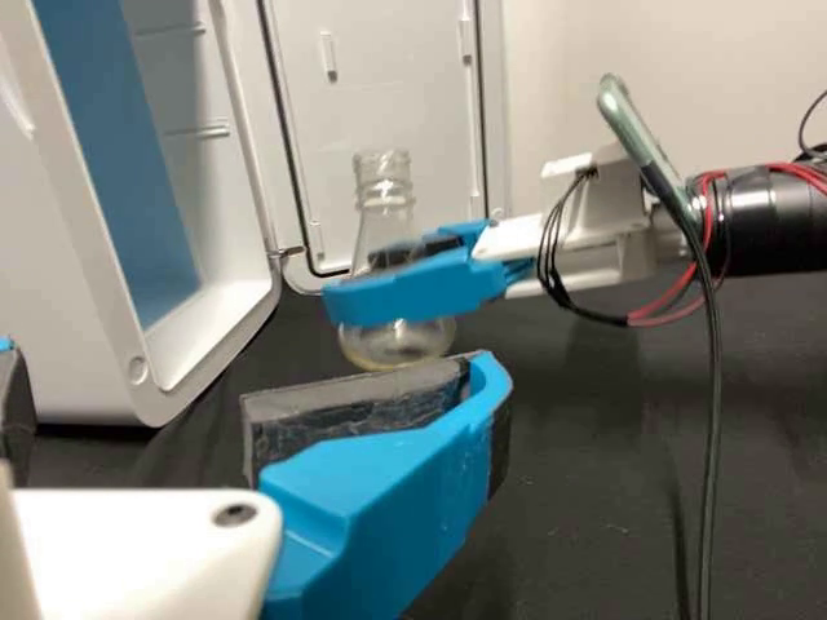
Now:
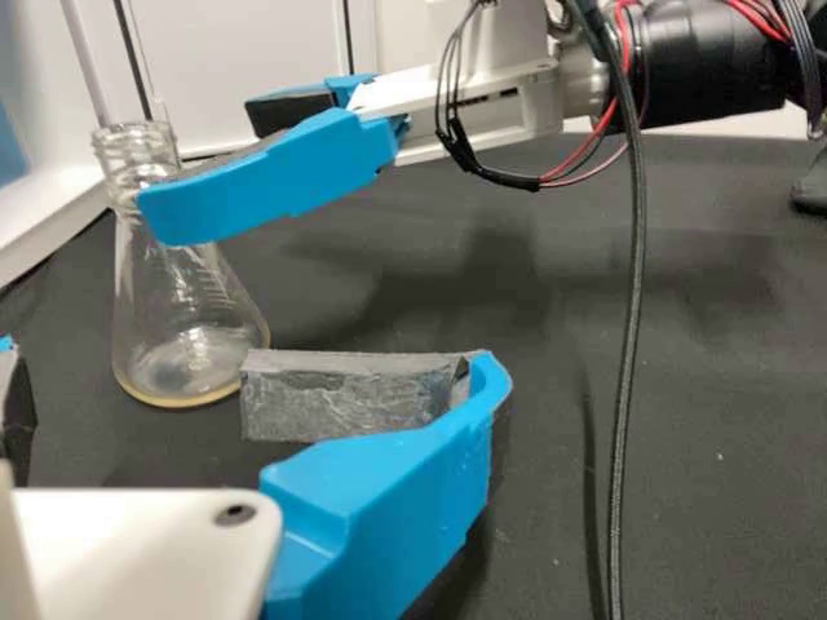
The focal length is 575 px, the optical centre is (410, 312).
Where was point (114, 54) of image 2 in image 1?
[280, 183]
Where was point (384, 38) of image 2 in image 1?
[512, 144]
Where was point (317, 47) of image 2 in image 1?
[454, 162]
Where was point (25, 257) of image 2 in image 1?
[207, 372]
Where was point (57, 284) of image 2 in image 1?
[235, 399]
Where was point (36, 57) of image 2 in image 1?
[216, 189]
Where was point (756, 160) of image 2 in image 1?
out of view
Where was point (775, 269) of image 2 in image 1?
out of view
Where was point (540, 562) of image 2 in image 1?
out of view
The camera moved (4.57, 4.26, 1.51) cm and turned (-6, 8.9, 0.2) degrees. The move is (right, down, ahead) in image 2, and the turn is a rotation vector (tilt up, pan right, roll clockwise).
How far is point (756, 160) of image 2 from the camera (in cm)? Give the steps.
In image 1: out of view, so can't triangulate
Depth by eye ≈ 59.4 cm
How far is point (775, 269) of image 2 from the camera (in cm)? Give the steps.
In image 1: out of view, so can't triangulate
Depth by eye ≈ 40.1 cm
